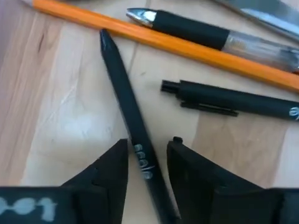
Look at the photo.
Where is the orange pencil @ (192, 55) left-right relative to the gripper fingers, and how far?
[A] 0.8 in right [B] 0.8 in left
A
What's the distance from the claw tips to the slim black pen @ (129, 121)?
0.8 in
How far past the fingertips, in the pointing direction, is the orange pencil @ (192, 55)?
0.3 in
